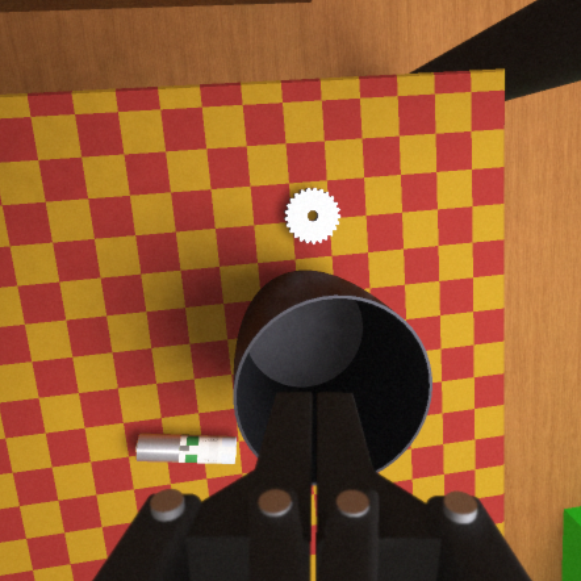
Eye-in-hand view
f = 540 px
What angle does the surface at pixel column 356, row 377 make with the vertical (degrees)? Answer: 7 degrees
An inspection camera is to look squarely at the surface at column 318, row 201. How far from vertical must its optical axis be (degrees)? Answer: 0 degrees
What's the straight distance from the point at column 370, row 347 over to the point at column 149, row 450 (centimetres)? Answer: 16.1 cm
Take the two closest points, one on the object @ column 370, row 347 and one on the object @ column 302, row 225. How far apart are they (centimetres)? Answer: 1.8 cm
